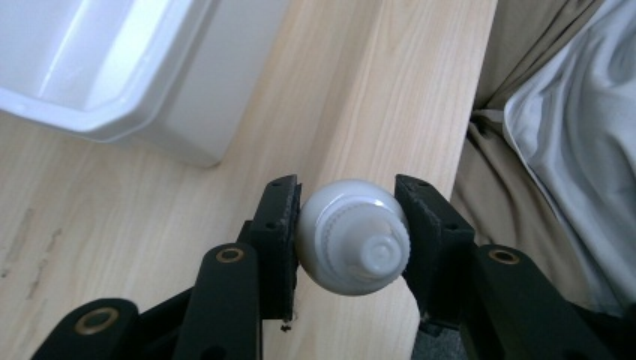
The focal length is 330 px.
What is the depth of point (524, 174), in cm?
31.3
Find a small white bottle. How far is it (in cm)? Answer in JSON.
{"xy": [353, 234], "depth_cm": 7.8}
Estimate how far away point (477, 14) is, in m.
0.253
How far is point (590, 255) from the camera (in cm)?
30.0
